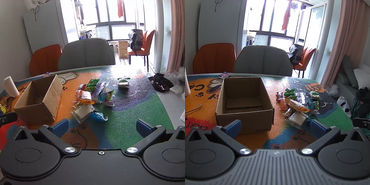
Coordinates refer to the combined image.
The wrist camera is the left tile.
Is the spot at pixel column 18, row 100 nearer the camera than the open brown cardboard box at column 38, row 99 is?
Yes
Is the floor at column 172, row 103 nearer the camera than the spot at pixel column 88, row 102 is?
No
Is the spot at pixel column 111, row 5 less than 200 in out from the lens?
Yes
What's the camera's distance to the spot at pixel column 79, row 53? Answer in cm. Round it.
88 cm
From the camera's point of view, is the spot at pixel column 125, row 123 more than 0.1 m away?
Yes
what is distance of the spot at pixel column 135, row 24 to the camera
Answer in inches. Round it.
101 in
